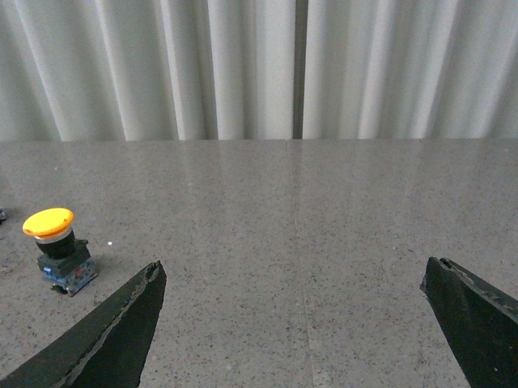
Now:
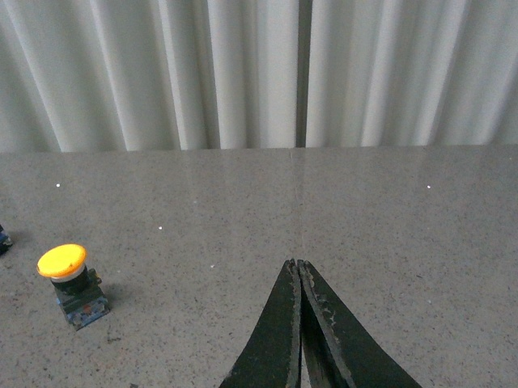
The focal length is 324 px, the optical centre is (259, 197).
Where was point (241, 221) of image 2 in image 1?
[235, 201]
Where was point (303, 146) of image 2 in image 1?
[299, 138]
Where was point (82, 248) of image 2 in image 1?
[69, 212]
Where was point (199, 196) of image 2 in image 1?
[194, 180]
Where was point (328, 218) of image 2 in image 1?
[321, 199]
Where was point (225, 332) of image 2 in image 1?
[212, 297]
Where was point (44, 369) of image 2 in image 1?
[29, 327]
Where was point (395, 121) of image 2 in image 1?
[391, 114]
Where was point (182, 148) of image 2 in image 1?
[180, 138]
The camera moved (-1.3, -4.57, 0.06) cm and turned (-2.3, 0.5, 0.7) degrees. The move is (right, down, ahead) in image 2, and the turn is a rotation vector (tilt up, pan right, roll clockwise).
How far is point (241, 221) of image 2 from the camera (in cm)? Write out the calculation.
Match in image 1: (235, 201)
Lens distortion: small
Corrected for the turn = (235, 201) rotated by (2.3, -0.5, -0.7) degrees = (232, 188)
Shift in y = 188 - 221 = -33 px
Pixels from centre = 188 - 197 = -9 px
Depth = (focal length × move down - pixels from centre × move ahead) / shift = (324 × (-4.57) - (-9) × 0.06) / (-33) = (-1480.68 - (-0.54)) / (-33) = -1480.14 / (-33) = 44.9 cm
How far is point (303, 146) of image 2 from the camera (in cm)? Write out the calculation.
Match in image 1: (299, 138)
Lens distortion: small
Corrected for the turn = (299, 138) rotated by (2.3, -0.5, -0.7) degrees = (296, 124)
Shift in y = 124 - 146 = -22 px
Pixels from centre = 124 - 197 = -73 px
Depth = (focal length × move down - pixels from centre × move ahead) / shift = (324 × (-4.57) - (-73) × 0.06) / (-22) = (-1480.68 - (-4.38)) / (-22) = -1476.3 / (-22) = 67.1 cm
